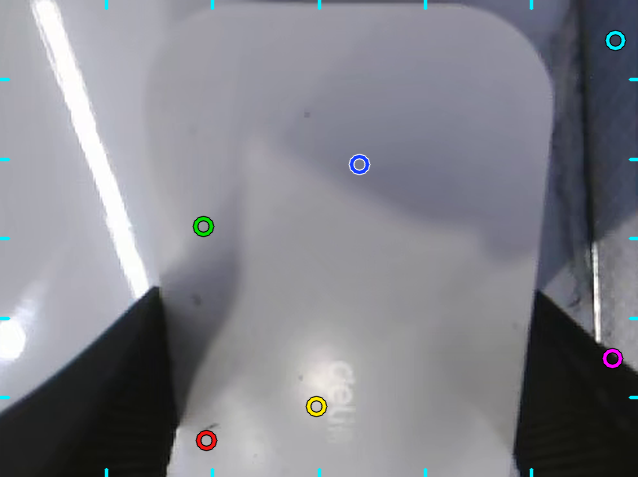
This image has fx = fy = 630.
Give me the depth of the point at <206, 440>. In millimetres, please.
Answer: 124 mm from the camera.
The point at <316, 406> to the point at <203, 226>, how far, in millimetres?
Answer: About 41 mm.
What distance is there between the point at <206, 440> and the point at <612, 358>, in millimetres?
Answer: 74 mm or so.
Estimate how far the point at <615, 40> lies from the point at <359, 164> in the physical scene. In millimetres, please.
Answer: Roughly 55 mm in a straight line.
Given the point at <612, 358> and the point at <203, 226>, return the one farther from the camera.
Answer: The point at <203, 226> is further away.
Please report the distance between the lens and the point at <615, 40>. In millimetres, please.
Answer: That's 113 mm.
